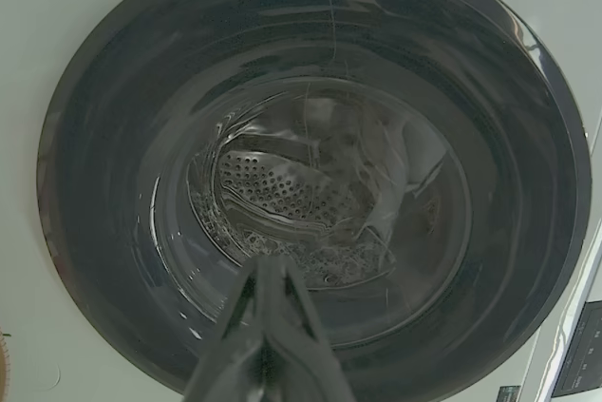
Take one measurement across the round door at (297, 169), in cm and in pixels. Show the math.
Real size ≈ 44.5 cm
Edge pixels: (42, 134), (588, 210)
Size in pixels = √((588 - 42)² + (210 - 134)²) = 551 px
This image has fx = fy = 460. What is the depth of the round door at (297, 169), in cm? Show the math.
Depth = focal length · real size / size in pixels = 460 · 44.5 / 551 = 37.2 cm
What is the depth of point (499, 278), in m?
0.420
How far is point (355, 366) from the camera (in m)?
0.516
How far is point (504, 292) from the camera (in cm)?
42.2
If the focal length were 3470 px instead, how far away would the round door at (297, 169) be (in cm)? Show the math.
Depth = focal length · real size / size in pixels = 3470 · 44.5 / 551 = 280.2 cm
